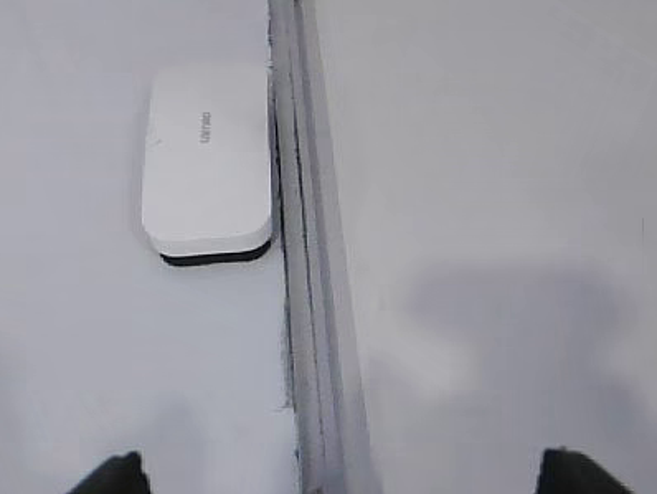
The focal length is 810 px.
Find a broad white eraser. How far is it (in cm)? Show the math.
Location: (205, 180)
Opposite edges: (146, 159), (270, 157)
Size in pixels = √((270 − 146)² + (159 − 157)²) = 124 px
True size ≈ 6.1 cm
Depth = focal length × true size ÷ size in pixels = 810 × 6.1 ÷ 124 = 39.8 cm
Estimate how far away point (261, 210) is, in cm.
38.8
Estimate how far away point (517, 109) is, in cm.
46.1
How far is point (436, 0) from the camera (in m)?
0.523
